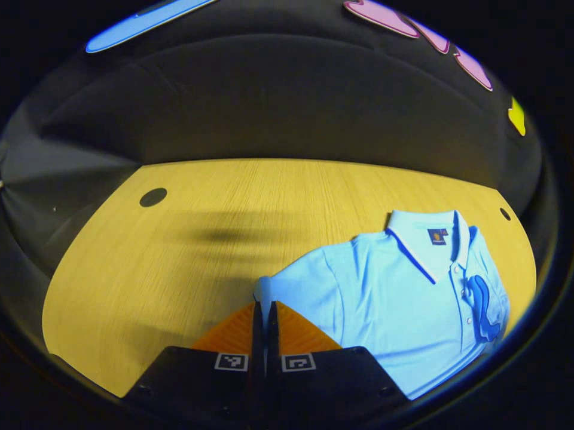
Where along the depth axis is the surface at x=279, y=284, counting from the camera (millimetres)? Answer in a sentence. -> In camera coordinates, the surface at x=279, y=284 has a depth of 164 millimeters.
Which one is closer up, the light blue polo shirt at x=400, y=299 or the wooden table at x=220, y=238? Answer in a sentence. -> Comparing the light blue polo shirt at x=400, y=299 and the wooden table at x=220, y=238, the smaller distance from the camera belongs to the light blue polo shirt.
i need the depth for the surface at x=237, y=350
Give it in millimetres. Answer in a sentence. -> The depth of the surface at x=237, y=350 is 71 millimeters.
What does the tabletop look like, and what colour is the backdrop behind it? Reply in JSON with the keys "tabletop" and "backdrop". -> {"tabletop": "light wood", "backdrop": "black"}
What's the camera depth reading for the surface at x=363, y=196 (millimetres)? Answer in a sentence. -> The depth of the surface at x=363, y=196 is 263 millimeters.
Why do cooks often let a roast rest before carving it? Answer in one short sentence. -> Resting helps the meat keep its juices when it is cut.
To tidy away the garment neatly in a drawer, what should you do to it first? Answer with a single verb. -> Fold
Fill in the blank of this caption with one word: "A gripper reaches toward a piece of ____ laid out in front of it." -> Clothing
